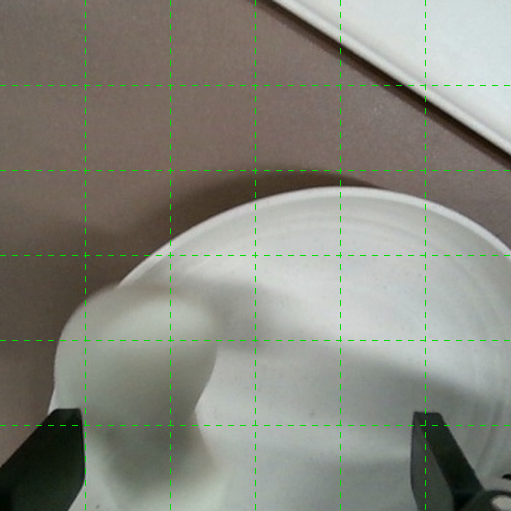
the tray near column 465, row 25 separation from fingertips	15.7 centimeters.
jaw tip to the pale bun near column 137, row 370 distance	4.2 centimeters.
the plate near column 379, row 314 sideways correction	4.7 centimeters to the right.
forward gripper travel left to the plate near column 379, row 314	4.9 centimeters.
